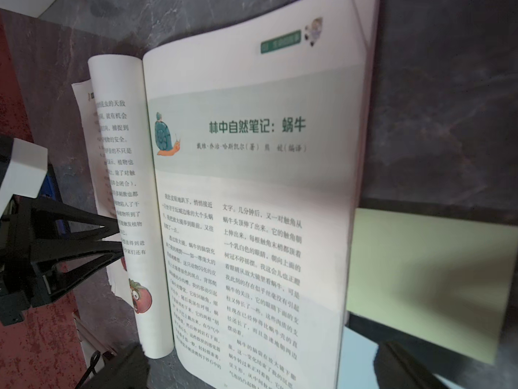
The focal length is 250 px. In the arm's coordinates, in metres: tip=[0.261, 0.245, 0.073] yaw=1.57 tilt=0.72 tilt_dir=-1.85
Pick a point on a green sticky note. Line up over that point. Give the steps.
Green sticky note: at (432, 268)
Where the gripper would land: (326, 291)
Offset right in the picture ≈ 0.044 m
Offset up in the picture ≈ 0.026 m
Picture right, in the arm's axes = (cos(yaw), sin(yaw)) = (cos(1.57), sin(1.57)) = (0.001, 1.000)
Picture up, in the arm's axes = (-sin(yaw), cos(yaw)) = (-1.000, 0.001)
Move = offset right × picture right + offset up × picture up = 0.044 × (0.001, 1.000) + 0.026 × (-1.000, 0.001) = (-0.026, 0.044) m
Goal = tip + move = (0.261, 0.245) + (-0.026, 0.044) = (0.235, 0.289) m
Length of the move = √((-0.026)² + 0.044²) = 0.051 m
Already lined up (within 0.02 m)? 0.051 ≥ 0.02, so no
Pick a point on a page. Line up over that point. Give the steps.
Page: at (115, 70)
Where the gripper would land: (326, 291)
Offset right in the picture ≈ -0.172 m
Offset up in the picture ≈ 0.123 m
Picture right, in the arm's axes = (cos(yaw), sin(yaw)) = (cos(1.57), sin(1.57)) = (0.001, 1.000)
Picture up, in the arm's axes = (-sin(yaw), cos(yaw)) = (-1.000, 0.001)
Move = offset right × picture right + offset up × picture up = -0.172 × (0.001, 1.000) + 0.123 × (-1.000, 0.001) = (-0.123, -0.172) m
Goal = tip + move = (0.261, 0.245) + (-0.123, -0.172) = (0.138, 0.073) m
Length of the move = √((-0.123)² + (-0.172)²) = 0.211 m
Already lined up (within 0.02 m)? 0.211 ≥ 0.02, so no
